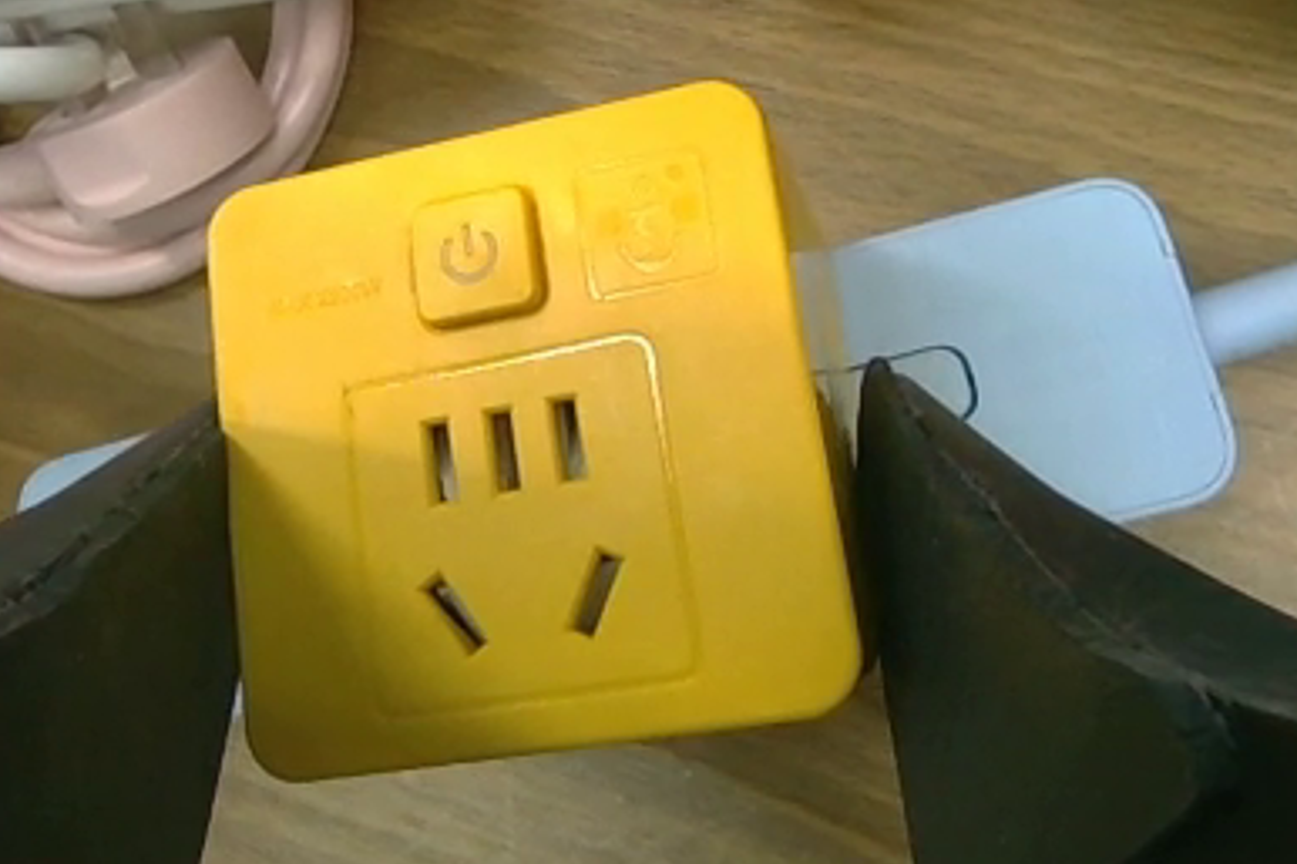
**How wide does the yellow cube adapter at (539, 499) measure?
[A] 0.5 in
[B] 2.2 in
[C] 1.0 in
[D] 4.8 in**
[B]

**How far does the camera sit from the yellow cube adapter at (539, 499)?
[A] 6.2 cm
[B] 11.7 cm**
[B]

